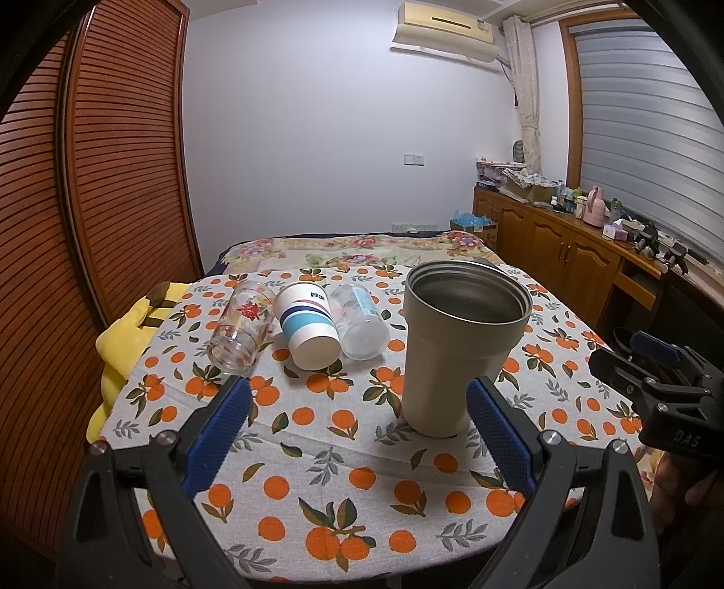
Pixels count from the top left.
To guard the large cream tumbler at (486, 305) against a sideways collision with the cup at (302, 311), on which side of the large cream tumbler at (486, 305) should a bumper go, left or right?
left
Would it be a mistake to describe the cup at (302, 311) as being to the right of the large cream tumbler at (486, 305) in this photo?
yes
